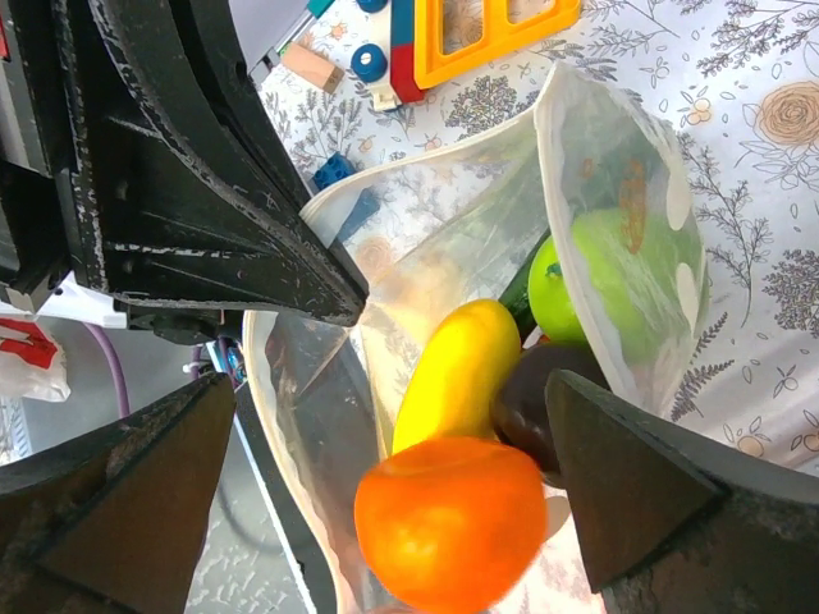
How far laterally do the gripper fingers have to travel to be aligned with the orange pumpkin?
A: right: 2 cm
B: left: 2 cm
A

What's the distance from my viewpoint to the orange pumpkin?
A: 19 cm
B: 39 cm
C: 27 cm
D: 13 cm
A

